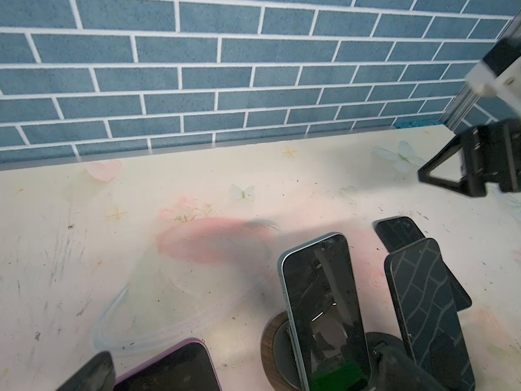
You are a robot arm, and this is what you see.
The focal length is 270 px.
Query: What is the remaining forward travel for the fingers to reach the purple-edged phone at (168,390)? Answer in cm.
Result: 4.5 centimetres
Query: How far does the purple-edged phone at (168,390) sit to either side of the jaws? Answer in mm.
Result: left by 48 millimetres
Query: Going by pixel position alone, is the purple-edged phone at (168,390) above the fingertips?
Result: no
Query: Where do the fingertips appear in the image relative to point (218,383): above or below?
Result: above
